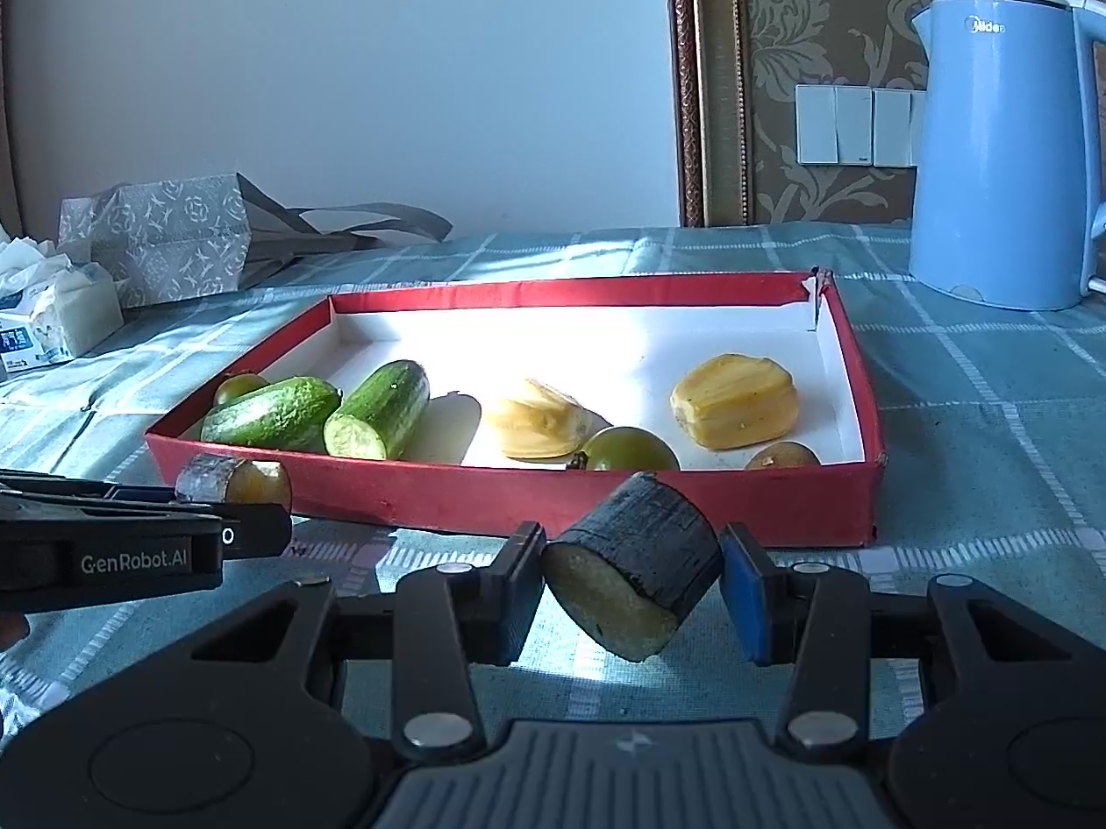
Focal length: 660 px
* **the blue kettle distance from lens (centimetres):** 39.4
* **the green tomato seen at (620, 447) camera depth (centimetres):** 22.2
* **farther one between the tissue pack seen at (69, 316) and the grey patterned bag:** grey patterned bag
